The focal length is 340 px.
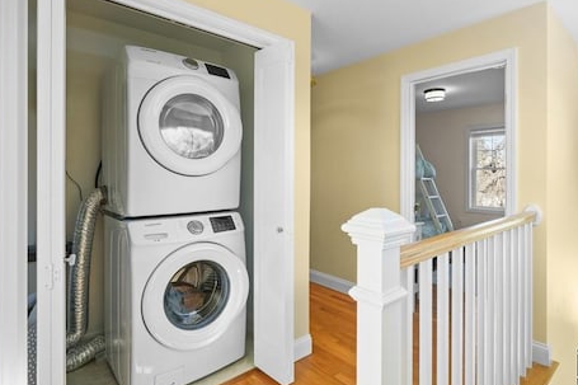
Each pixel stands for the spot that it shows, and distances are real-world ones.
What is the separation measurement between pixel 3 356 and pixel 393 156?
2662mm

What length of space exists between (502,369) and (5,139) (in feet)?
7.62

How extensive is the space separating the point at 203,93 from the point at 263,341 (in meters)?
1.50

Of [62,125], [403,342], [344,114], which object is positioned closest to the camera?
[403,342]

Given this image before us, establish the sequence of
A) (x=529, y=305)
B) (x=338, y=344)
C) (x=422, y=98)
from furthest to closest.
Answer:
(x=422, y=98) → (x=338, y=344) → (x=529, y=305)

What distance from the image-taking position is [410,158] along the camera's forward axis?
281cm

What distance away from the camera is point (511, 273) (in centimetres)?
171

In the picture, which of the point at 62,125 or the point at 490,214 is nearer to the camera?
the point at 62,125

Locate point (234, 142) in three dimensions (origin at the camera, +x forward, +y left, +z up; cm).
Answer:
(205, 32, 30)

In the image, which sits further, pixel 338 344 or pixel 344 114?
pixel 344 114

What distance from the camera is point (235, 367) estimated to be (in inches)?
84.6

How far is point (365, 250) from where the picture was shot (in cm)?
94

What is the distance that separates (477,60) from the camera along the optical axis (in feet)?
7.48

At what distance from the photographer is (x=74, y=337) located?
208 cm

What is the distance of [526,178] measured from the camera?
6.83 feet

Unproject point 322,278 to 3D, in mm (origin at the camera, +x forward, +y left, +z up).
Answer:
(3582, -369, -905)

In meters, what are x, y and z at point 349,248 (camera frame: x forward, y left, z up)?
(3.26, -0.61, -0.54)

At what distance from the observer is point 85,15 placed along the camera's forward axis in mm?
2311

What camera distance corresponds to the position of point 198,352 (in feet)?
6.45

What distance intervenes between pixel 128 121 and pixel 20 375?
1124 millimetres

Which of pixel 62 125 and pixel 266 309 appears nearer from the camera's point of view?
pixel 62 125

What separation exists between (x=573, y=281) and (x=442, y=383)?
2.09 meters

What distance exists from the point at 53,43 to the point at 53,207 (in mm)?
556
